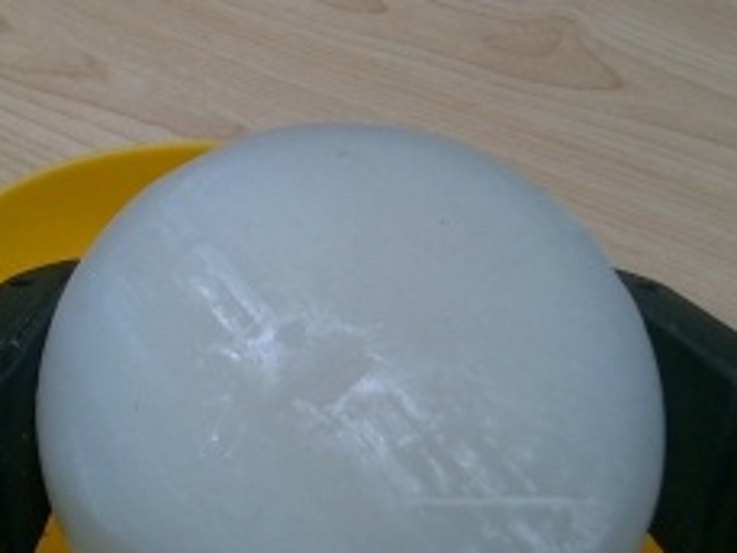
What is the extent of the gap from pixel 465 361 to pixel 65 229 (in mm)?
66

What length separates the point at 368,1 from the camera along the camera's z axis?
0.206 m

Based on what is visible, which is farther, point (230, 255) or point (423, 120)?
point (423, 120)

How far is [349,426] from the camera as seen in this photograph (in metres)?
0.063

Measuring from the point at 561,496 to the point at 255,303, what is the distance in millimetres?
33

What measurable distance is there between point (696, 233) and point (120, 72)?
154mm

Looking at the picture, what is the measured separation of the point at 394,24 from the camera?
0.665 ft

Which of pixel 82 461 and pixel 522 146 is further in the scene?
pixel 522 146

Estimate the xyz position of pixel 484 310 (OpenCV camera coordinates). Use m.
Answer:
(0.011, 0.003, 0.070)

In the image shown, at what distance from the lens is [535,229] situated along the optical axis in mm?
77

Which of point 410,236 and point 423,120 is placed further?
point 423,120

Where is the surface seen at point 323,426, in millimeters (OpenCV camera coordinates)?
(-4, 13, 63)

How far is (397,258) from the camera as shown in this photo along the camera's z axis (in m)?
0.070

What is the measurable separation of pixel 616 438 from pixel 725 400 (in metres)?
0.014

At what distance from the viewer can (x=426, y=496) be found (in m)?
0.062

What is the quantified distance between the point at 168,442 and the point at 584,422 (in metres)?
0.038

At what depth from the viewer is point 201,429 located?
0.203 feet

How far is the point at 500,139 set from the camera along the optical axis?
18.6 centimetres

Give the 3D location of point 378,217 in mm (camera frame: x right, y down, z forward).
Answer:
(1, -6, 72)

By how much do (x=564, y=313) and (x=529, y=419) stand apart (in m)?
0.012

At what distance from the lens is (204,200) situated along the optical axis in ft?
0.236
